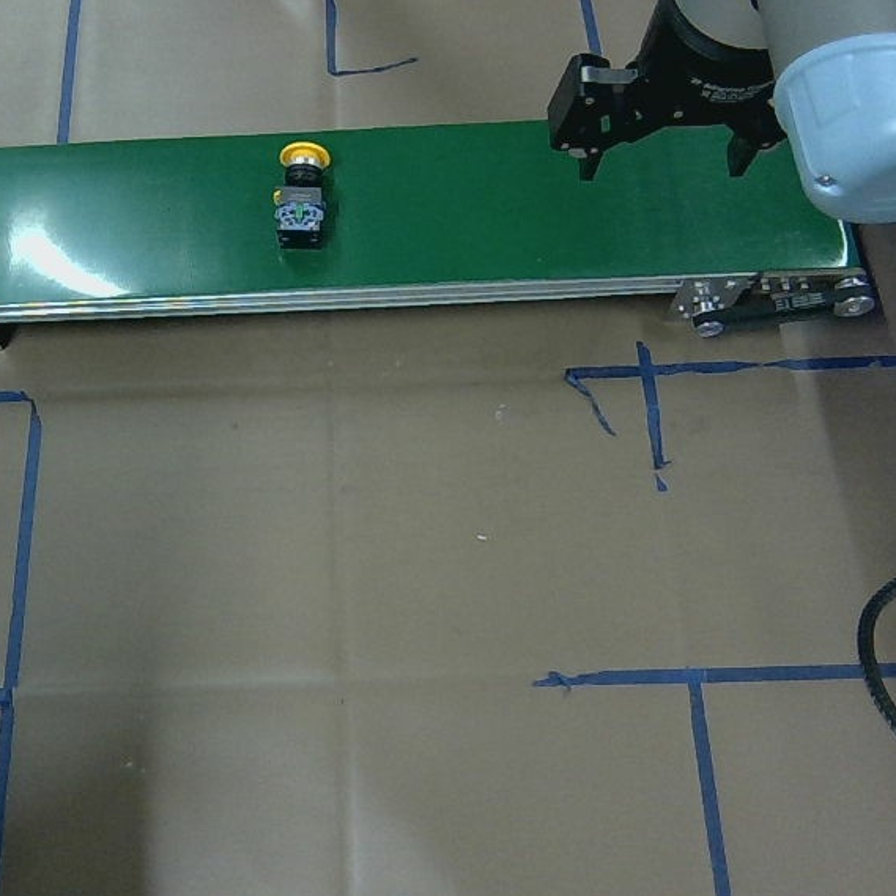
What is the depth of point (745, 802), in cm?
74.2
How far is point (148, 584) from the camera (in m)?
0.827
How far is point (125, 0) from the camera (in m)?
1.070
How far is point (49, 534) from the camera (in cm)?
84.3
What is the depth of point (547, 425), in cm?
86.2
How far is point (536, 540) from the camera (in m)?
0.827
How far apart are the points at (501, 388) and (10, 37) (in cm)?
58.2
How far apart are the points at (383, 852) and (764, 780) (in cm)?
26.3
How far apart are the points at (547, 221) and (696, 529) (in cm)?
26.2
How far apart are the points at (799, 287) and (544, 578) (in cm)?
29.6
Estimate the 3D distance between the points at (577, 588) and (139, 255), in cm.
41.9
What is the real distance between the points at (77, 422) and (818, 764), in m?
0.595
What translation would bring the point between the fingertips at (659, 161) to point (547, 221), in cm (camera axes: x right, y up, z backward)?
-3.4, -0.9, -17.2
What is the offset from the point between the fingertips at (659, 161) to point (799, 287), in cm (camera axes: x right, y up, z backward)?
15.3, -6.4, -14.8
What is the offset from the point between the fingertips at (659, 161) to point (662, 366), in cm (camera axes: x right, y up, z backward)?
6.1, -12.2, -18.7
